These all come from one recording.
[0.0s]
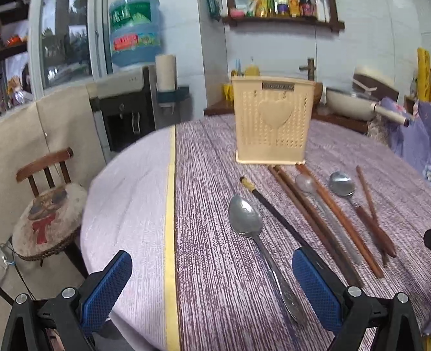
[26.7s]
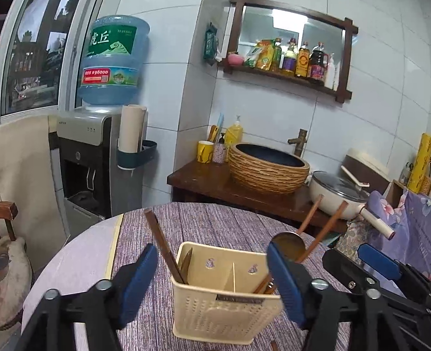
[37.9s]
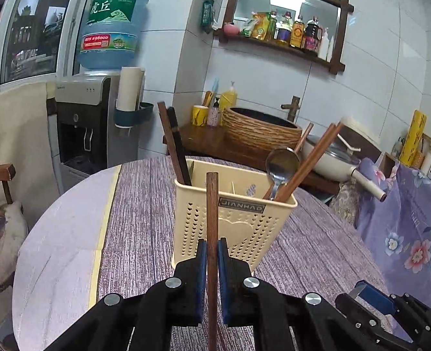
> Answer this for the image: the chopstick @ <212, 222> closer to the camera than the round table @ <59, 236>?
yes
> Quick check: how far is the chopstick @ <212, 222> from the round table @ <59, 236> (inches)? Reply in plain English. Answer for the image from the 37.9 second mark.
About 12.2 inches, straight-line.
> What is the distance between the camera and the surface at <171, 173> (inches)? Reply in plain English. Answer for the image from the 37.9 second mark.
Looks like 20.8 inches.
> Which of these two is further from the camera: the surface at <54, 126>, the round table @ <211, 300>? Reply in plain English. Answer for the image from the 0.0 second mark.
The surface at <54, 126> is further.
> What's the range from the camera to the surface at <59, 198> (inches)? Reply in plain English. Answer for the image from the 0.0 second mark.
I'd say 19.5 inches.
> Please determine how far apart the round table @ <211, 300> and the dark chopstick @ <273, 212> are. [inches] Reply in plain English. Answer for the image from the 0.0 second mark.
My estimate is 5.2 inches.
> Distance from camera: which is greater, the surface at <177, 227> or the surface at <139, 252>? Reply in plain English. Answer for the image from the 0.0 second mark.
The surface at <177, 227> is further.
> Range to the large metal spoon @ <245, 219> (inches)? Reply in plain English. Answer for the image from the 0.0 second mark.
Estimated at 8.3 inches.
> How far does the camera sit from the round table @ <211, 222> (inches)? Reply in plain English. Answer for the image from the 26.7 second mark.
Roughly 21.8 inches from the viewpoint.
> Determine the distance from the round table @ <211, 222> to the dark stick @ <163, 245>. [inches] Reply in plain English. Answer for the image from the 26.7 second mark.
About 15.9 inches apart.
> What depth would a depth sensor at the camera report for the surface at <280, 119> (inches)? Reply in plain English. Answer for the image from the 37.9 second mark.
39.6 inches.
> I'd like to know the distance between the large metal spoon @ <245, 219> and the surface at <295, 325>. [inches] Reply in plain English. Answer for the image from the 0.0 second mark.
Approximately 4.8 inches.
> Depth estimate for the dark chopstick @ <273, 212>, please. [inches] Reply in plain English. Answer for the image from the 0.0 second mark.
Looks like 9.2 inches.
